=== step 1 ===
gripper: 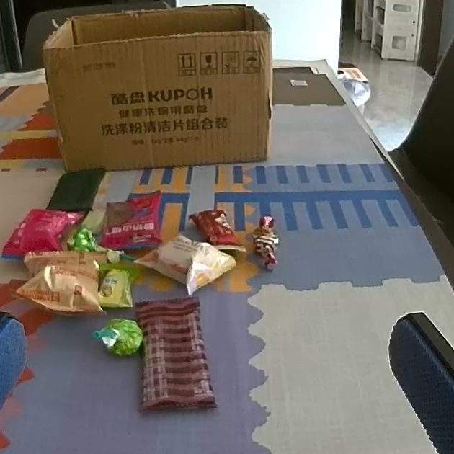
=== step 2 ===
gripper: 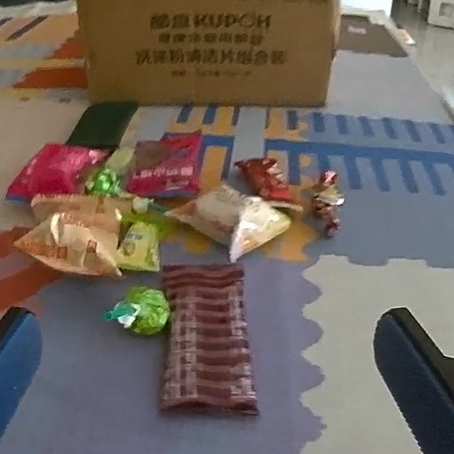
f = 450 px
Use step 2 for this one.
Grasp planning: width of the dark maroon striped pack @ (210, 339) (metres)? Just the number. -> 0.040
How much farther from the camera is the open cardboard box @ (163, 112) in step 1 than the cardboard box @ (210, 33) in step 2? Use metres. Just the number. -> 0.083
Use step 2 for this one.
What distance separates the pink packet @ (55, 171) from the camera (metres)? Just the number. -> 0.298
